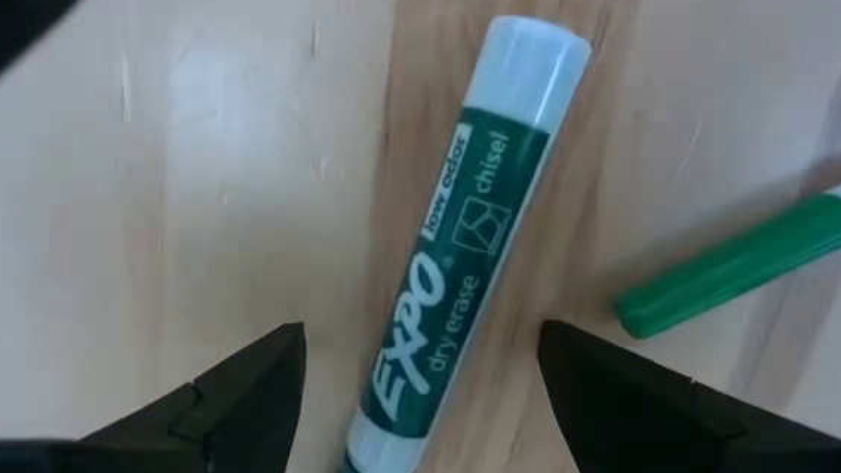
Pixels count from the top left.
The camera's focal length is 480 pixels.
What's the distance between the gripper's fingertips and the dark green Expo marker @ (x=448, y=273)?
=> I'd put it at 2.9 cm.
